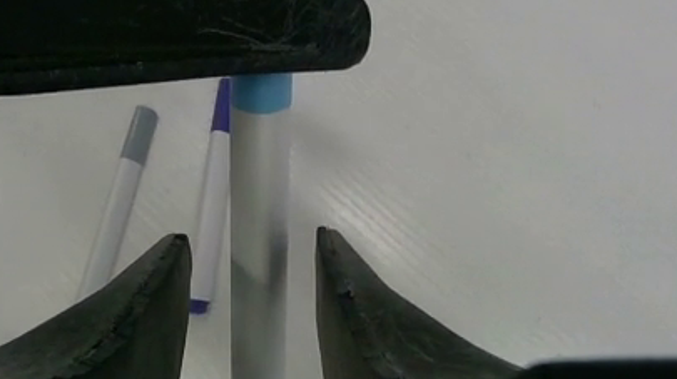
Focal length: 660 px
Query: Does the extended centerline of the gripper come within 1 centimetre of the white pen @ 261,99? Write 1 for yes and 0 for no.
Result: 0
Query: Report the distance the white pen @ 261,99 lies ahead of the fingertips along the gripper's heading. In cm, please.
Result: 1.5 centimetres
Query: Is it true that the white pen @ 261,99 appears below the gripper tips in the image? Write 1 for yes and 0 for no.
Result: 0
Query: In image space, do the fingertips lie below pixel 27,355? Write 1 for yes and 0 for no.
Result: 0
